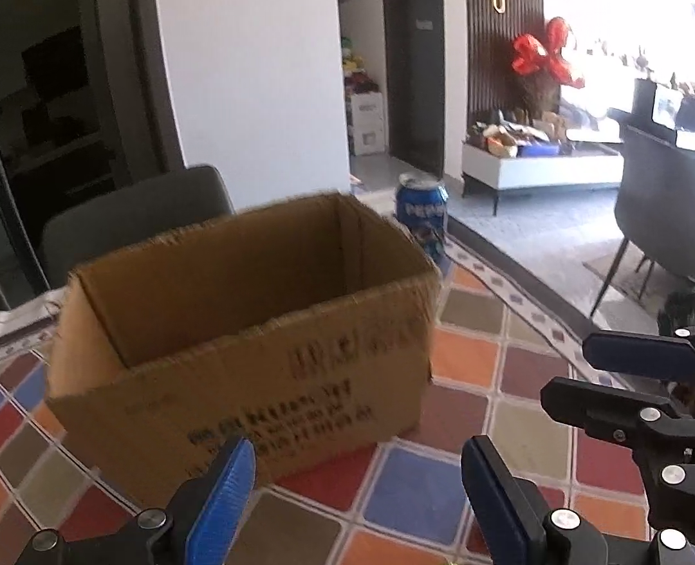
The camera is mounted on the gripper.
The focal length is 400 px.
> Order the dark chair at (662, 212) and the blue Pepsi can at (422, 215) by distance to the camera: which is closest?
The blue Pepsi can is nearer the lens.
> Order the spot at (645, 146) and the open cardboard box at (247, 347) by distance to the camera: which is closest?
The open cardboard box at (247, 347) is nearer the lens.
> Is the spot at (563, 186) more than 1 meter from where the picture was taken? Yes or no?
yes
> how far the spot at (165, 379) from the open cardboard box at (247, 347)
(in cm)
~4.5 centimeters
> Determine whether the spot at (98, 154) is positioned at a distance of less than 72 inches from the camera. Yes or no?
no
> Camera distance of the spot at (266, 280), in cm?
33.9 centimeters, roughly.
